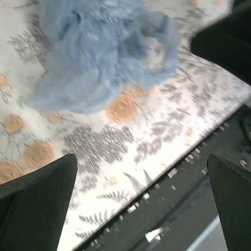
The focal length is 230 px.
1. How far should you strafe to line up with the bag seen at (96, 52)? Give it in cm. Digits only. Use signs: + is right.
-3.6
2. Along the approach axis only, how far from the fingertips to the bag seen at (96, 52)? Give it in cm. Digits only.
7.4
